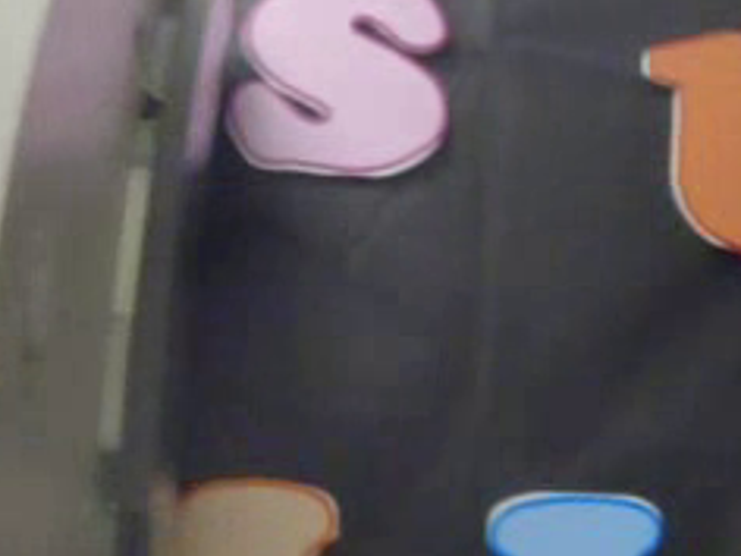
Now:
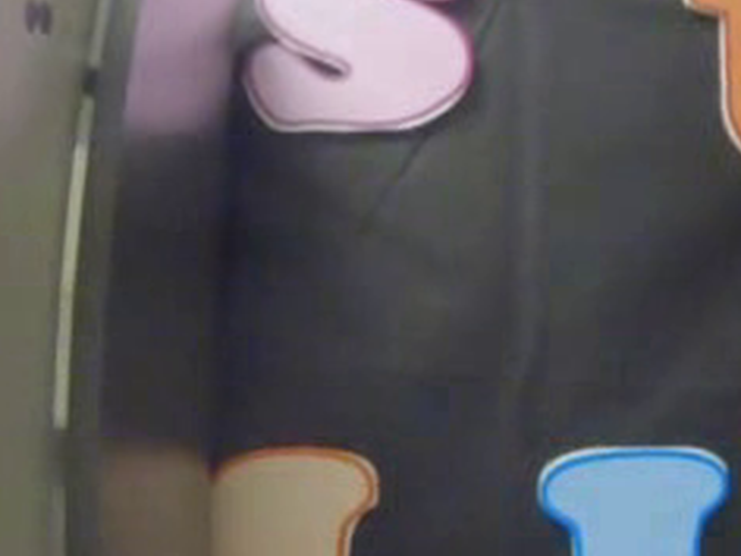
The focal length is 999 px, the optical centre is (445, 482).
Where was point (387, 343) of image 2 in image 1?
[348, 384]
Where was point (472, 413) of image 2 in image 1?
[426, 454]
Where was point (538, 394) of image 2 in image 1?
[489, 439]
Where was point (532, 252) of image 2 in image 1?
[490, 304]
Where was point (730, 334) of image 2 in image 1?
[666, 390]
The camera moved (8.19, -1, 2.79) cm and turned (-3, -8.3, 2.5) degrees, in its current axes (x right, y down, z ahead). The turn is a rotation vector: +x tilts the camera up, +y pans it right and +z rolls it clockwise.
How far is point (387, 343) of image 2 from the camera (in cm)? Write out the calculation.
Match in image 1: (348, 384)
Lens distortion: too large to triangulate
Depth ≈ 78.6 cm
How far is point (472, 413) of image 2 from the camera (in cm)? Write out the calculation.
Match in image 1: (426, 454)
Lens distortion: too large to triangulate
Depth ≈ 79.9 cm
